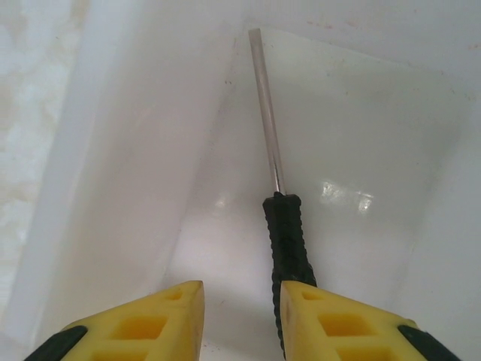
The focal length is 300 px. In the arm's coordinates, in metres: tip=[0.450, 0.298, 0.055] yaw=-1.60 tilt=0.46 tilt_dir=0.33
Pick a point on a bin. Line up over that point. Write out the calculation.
Bin: at (135, 150)
Going straight down, the gripper lands at: (257, 260)
Gap right in the picture ≈ -0.057 m
Gap up in the picture ≈ 0.050 m
Picture right, in the arm's axes = (cos(yaw), sin(yaw)) = (cos(-1.60), sin(-1.60)) = (-0.029, -1.000)
Picture up, in the arm's axes = (-sin(yaw), cos(yaw)) = (1.000, -0.029)
Move = gap right × picture right + gap up × picture up = -0.057 × (-0.029, -1.000) + 0.050 × (1.000, -0.029) = (0.052, 0.056) m
New position = tip + move = (0.450, 0.298) + (0.052, 0.056) = (0.502, 0.354) m
Length of the move = √(0.052² + 0.056²) = 0.076 m
Lined up before the move (within 0.02 m)? 0.076 ≥ 0.02, so no
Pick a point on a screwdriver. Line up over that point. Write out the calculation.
Screwdriver: at (285, 226)
Going straight down, the gripper lands at: (257, 260)
Gap right in the picture ≈ 0.013 m
Gap up in the picture ≈ 0.018 m
Picture right, in the arm's axes = (cos(yaw), sin(yaw)) = (cos(-1.60), sin(-1.60)) = (-0.029, -1.000)
Picture up, in the arm's axes = (-sin(yaw), cos(yaw)) = (1.000, -0.029)
Move = gap right × picture right + gap up × picture up = 0.013 × (-0.029, -1.000) + 0.018 × (1.000, -0.029) = (0.018, -0.014) m
New position = tip + move = (0.450, 0.298) + (0.018, -0.014) = (0.468, 0.284) m
Length of the move = √(0.018² + (-0.014)²) = 0.023 m
Lined up before the move (within 0.02 m)? 0.023 ≥ 0.02, so no
